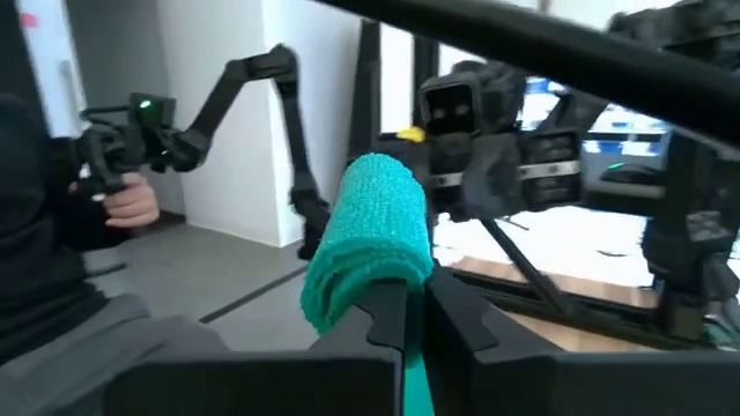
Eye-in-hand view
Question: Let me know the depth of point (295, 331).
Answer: ~180.9cm.

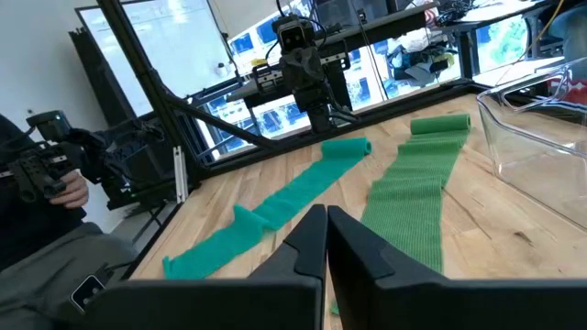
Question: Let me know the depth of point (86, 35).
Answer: ~240.6cm.

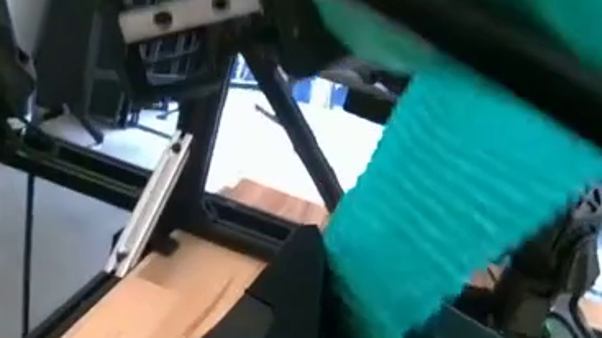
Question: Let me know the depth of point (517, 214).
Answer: ~6.6cm.

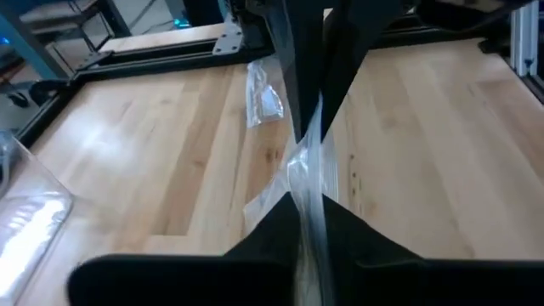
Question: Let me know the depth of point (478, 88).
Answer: ~35.9cm.

